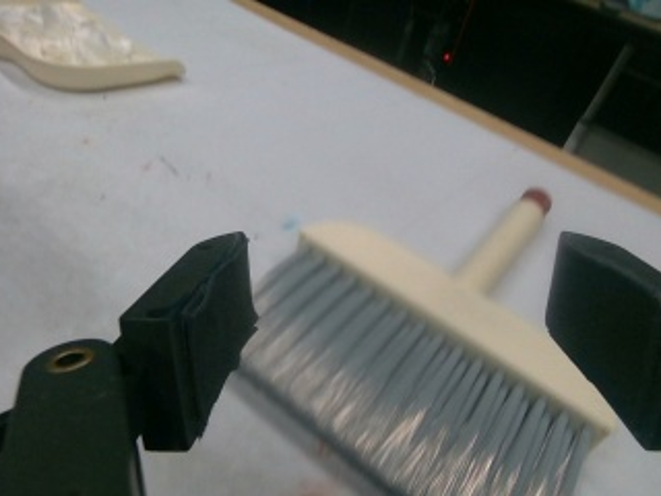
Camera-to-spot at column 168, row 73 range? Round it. The scene depth at the spot at column 168, row 73 is 36 centimetres.
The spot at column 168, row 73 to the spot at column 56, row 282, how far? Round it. The spot at column 168, row 73 and the spot at column 56, row 282 sit about 23 centimetres from each other.
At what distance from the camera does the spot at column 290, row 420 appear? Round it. The depth of the spot at column 290, row 420 is 17 centimetres.
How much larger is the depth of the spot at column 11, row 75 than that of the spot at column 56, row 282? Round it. Subtracting the depth of the spot at column 56, row 282 from that of the spot at column 11, row 75 gives 13 centimetres.
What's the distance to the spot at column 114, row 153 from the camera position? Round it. The spot at column 114, row 153 sits 28 centimetres from the camera.
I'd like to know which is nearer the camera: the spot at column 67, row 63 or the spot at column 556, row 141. Between the spot at column 67, row 63 and the spot at column 556, row 141, the one more in the foreground is the spot at column 67, row 63.
